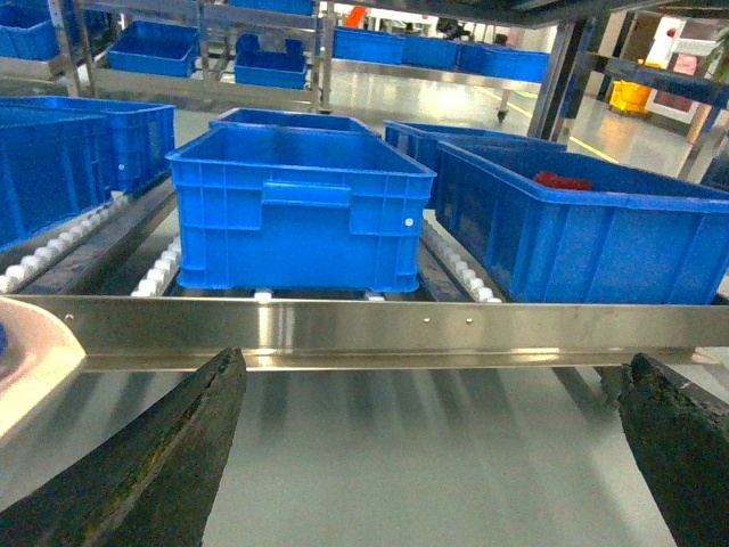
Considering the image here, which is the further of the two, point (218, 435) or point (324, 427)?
point (324, 427)

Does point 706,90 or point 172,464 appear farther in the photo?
point 706,90

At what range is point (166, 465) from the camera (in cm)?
7.4

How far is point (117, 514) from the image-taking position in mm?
65

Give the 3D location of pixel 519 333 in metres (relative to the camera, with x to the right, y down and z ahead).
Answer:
(0.199, 0.069, 0.623)

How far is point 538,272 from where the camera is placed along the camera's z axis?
0.614 meters

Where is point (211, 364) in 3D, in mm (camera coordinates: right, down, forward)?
(-33, 17, 92)

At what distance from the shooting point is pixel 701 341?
0.681m

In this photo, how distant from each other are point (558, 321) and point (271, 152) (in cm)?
62.8

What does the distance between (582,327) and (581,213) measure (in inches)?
6.51

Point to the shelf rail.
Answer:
[376,331]

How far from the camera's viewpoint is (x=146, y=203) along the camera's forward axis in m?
0.854

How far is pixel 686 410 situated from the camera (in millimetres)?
81

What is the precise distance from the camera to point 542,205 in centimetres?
58.4

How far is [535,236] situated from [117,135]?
0.841 metres

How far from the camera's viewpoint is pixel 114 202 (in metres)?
0.927

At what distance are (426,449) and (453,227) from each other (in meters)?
0.427

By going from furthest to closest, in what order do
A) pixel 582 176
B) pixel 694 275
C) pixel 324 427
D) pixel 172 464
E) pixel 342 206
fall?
pixel 582 176
pixel 324 427
pixel 694 275
pixel 342 206
pixel 172 464
